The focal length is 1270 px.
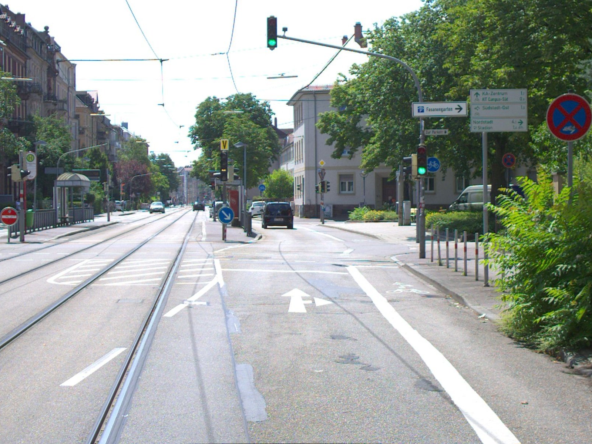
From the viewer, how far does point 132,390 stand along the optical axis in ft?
33.5

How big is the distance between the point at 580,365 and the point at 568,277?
1.67 metres

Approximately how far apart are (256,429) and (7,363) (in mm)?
3914

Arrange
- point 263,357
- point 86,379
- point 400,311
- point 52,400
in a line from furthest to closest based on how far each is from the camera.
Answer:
1. point 400,311
2. point 263,357
3. point 86,379
4. point 52,400

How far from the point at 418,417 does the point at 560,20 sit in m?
31.9

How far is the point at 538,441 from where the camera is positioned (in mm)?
8518

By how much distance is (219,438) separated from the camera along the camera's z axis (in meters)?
8.15

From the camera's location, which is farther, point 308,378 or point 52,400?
point 308,378

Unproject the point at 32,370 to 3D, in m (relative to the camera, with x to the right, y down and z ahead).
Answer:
(-2.34, 1.31, 11.18)

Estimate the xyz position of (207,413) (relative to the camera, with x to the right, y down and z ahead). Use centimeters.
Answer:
(-63, 136, 900)

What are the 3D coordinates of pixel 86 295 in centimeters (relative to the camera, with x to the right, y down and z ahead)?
(-331, 115, 2000)

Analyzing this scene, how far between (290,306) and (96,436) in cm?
1085

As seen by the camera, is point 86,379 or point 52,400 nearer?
point 52,400

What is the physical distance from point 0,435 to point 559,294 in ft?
26.7

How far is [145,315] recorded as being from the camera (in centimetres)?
1644

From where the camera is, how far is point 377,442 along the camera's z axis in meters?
8.25

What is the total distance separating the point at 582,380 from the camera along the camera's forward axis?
38.9ft

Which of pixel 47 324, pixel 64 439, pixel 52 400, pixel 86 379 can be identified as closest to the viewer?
pixel 64 439

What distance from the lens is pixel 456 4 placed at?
51.3 meters

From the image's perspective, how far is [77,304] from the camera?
18332mm

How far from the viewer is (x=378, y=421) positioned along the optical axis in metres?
9.06

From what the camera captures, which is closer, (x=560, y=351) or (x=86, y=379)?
(x=86, y=379)

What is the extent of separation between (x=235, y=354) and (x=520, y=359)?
2.94 meters
